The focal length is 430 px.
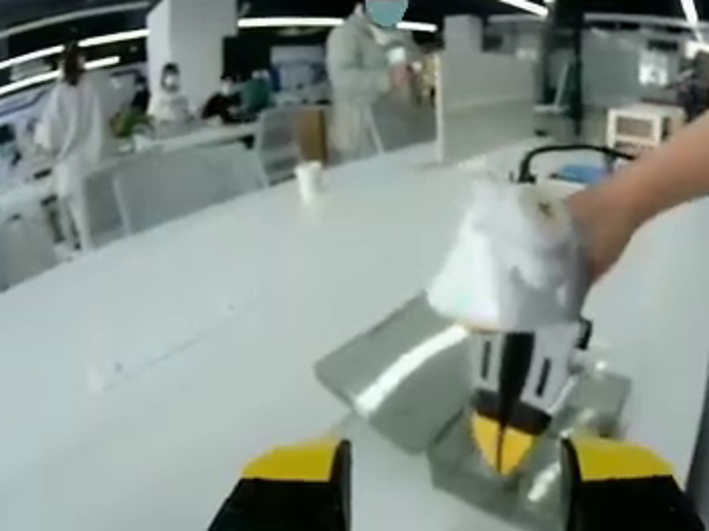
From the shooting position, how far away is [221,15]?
4.300 meters

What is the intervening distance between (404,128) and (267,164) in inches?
59.59

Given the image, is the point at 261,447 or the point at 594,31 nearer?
the point at 261,447

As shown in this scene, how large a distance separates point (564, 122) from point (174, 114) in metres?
3.133

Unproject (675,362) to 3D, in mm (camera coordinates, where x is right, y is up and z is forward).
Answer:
(353, -113, 374)

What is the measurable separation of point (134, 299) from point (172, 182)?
540 mm

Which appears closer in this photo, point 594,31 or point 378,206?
point 378,206

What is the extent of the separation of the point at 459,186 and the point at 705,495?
3.144ft

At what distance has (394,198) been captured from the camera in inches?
41.17

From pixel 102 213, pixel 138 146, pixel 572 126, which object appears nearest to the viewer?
pixel 102 213

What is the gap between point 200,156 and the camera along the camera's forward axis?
120.0 centimetres

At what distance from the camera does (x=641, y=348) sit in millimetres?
411

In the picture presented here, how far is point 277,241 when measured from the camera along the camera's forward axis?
87.4 centimetres

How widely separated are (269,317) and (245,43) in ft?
12.767

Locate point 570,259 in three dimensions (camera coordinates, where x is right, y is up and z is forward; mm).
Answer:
(98, 3, 178)

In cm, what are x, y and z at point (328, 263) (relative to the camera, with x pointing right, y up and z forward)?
(-4.5, 0.4, 74.0)

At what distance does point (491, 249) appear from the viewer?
191 millimetres

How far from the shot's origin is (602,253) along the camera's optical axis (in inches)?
8.61

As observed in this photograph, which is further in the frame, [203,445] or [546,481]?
[203,445]

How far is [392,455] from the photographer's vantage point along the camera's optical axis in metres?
0.348

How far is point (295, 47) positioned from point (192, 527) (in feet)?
17.078

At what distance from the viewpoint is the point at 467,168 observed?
127.7cm

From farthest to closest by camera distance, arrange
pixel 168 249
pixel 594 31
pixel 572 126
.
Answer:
pixel 594 31 > pixel 572 126 > pixel 168 249
